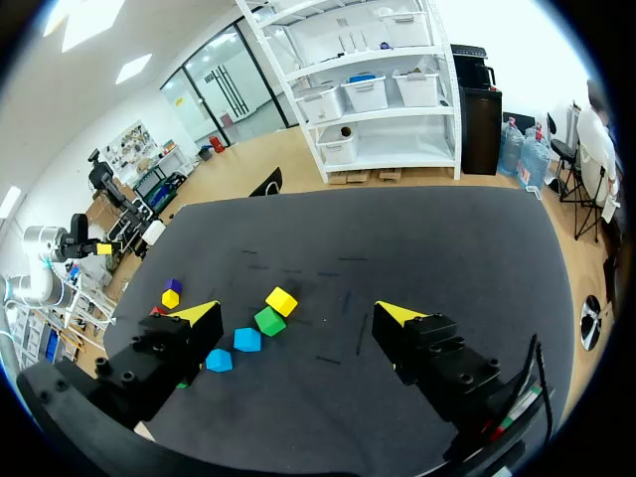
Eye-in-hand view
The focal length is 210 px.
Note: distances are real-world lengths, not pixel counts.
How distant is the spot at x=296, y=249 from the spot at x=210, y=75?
4.61 m
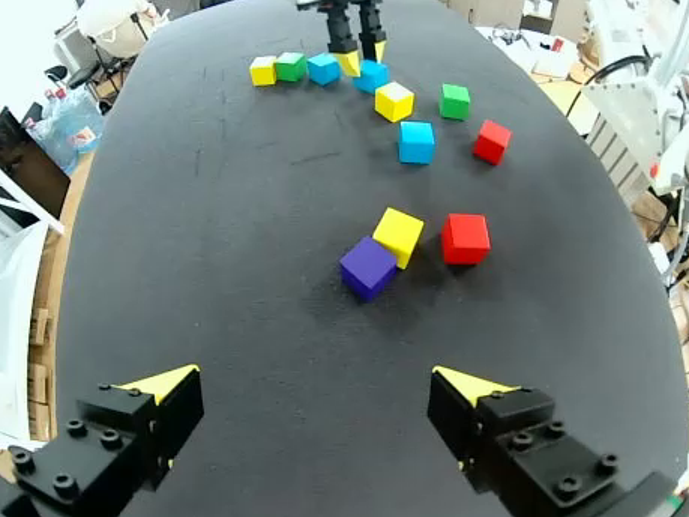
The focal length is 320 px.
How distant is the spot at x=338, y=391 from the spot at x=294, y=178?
0.20 m
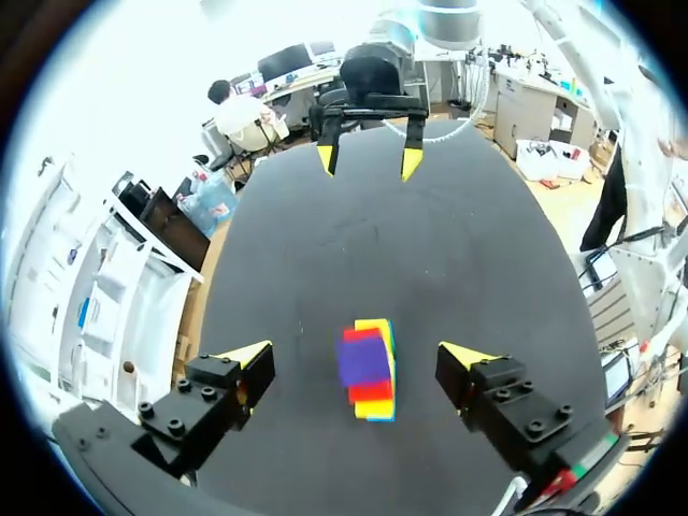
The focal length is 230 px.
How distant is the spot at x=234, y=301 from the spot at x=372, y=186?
0.35 m
